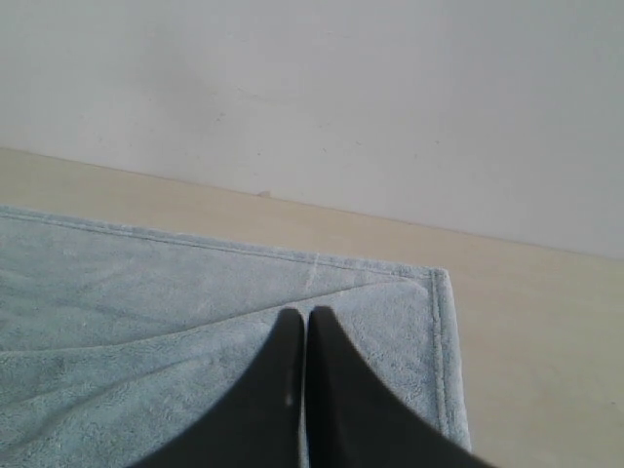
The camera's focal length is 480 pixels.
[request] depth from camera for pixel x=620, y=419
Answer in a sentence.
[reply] The camera is 387 mm from pixel x=620, y=419.
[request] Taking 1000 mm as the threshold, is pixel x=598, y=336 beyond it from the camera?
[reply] No.
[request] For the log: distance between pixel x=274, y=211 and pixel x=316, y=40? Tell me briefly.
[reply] Looks like 240 mm.
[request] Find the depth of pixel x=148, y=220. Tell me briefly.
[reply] Looks like 631 mm.
